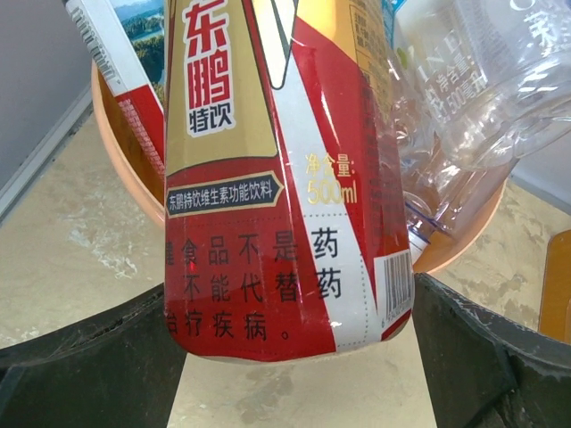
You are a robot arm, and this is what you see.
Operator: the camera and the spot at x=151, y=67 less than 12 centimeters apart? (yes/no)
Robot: no
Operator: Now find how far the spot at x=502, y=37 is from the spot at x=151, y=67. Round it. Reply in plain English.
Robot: Measured point to point, the spot at x=151, y=67 and the spot at x=502, y=37 are 13 centimeters apart.
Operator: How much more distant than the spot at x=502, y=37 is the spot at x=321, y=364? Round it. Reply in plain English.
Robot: Seen from the camera, the spot at x=321, y=364 lies further off than the spot at x=502, y=37 by about 27 centimeters.
